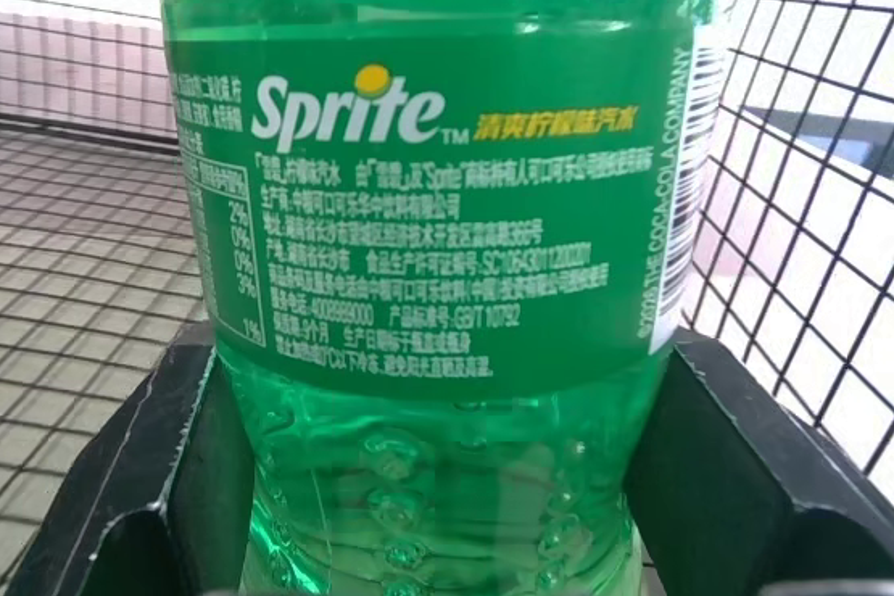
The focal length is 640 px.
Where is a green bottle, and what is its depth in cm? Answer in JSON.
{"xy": [374, 192], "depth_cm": 5.7}
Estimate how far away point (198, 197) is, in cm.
6.9
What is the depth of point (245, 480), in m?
0.08
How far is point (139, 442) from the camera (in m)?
0.07
